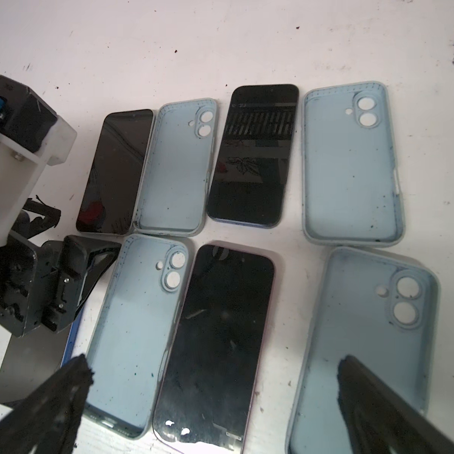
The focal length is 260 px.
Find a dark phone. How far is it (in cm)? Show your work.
Position in the image: (253, 158)
Endpoints: (241, 223), (264, 85)
Size in the image = sqrt((264 - 241)^2 + (223 - 85)^2) = 140 px
Real size: about 14.8 cm
Depth = focal length * real size / size in the image = 260 * 14.8 / 140 = 27.5 cm
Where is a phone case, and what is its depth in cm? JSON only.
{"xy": [352, 197], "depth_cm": 22.2}
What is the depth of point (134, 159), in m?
0.289
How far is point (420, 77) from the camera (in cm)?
24.3
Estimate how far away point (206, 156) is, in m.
0.275
